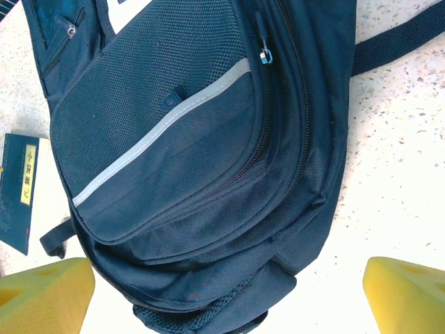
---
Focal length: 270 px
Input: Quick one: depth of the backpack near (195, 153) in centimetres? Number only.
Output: 18.2
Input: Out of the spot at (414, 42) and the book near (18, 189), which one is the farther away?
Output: book near (18, 189)
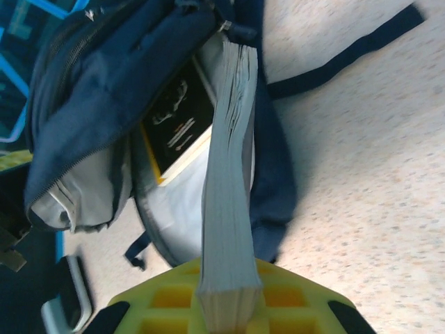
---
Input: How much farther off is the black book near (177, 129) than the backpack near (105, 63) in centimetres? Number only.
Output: 16.0
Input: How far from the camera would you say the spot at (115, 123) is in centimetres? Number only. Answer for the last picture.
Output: 22.4
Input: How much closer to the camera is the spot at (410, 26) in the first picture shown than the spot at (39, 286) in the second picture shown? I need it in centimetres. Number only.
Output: 58.3
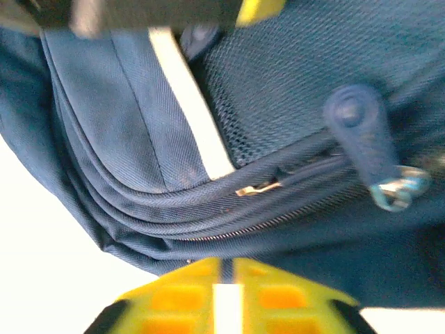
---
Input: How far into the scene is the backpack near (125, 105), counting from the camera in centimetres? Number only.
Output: 12.0
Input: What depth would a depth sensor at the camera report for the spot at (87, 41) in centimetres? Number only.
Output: 13.0
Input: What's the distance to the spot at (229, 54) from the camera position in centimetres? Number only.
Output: 10.0
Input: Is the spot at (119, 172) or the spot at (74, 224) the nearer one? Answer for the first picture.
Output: spot at (119, 172)
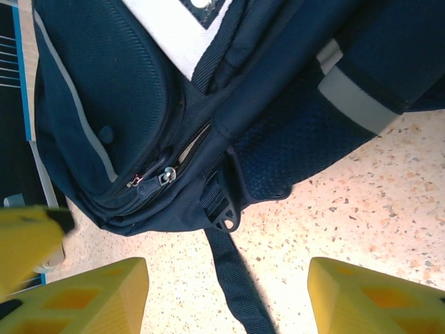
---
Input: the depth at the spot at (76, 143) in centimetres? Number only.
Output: 24.6
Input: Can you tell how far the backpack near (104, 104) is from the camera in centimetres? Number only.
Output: 21.4
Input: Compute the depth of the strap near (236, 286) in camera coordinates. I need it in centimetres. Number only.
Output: 21.0
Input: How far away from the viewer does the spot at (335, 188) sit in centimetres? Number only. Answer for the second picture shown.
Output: 29.4
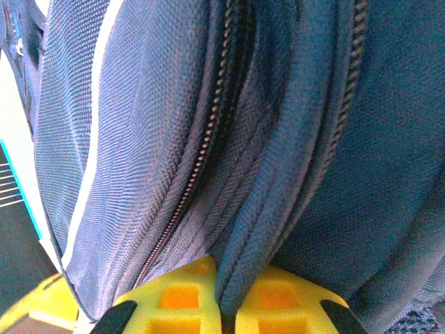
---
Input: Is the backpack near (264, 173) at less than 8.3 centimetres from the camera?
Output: yes
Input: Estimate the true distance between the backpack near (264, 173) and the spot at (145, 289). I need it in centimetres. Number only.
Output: 4.2
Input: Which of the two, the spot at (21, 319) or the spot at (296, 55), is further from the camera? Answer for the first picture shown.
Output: spot at (296, 55)
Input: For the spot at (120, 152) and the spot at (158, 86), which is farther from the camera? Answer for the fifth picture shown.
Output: spot at (120, 152)
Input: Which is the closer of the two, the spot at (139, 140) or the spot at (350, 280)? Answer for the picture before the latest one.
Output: spot at (350, 280)
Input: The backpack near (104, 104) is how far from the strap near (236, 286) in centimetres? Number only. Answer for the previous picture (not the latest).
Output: 17.5
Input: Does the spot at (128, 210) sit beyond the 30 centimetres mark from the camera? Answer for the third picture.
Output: no
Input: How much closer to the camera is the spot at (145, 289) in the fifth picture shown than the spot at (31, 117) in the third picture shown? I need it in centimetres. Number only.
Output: 9.1
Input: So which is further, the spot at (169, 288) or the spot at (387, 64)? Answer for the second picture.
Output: spot at (387, 64)
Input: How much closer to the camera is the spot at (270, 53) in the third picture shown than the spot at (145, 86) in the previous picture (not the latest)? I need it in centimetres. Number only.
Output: 8.6
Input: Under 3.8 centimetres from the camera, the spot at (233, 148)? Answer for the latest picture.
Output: no
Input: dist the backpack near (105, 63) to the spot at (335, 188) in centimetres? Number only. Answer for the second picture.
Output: 25.3
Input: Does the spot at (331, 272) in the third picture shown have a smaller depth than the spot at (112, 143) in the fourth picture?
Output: yes
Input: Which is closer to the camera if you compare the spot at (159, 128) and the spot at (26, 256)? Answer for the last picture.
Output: spot at (159, 128)
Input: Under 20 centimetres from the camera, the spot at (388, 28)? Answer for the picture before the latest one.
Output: yes
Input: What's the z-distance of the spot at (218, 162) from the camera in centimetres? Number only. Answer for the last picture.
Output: 7.8
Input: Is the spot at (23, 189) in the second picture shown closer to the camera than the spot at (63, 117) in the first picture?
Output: yes
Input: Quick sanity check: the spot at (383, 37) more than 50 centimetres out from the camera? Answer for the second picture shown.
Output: no
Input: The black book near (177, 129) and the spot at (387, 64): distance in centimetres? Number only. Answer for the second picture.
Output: 26.0
